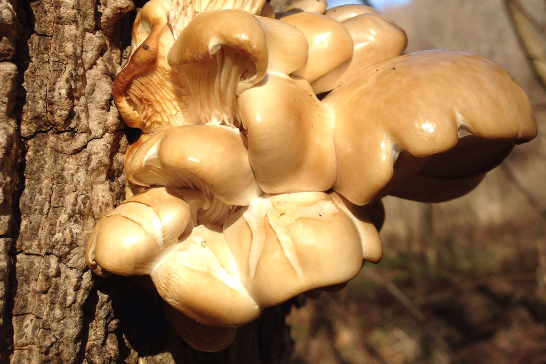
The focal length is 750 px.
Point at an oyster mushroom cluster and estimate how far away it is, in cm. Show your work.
Location: (279, 131)
Edge pixels: (86, 251), (460, 52)
Span in the image = √((460 - 86)² + (251 - 52)²) = 424 px
Actual span ≈ 16.8 cm
Distance from the camera = focal length · actual span / span in the image = 750 · 16.8 / 424 = 29.7 cm
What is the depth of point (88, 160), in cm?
30.8
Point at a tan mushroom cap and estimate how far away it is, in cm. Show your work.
Location: (262, 259)
Edge pixels: (159, 293), (369, 221)
Span in the image = √((369 - 159)² + (293 - 221)²) = 222 px
Actual span ≈ 8.5 cm
Distance from the camera = focal length · actual span / span in the image = 750 · 8.5 / 222 = 28.7 cm
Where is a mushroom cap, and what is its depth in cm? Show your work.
Location: (426, 126)
Edge pixels: (335, 148), (527, 99)
Span in the image = √((527 - 335)² + (148 - 99)²) = 198 px
Actual span ≈ 7.9 cm
Distance from the camera = focal length · actual span / span in the image = 750 · 7.9 / 198 = 29.9 cm
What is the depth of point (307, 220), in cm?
29.1
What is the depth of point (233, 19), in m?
0.286
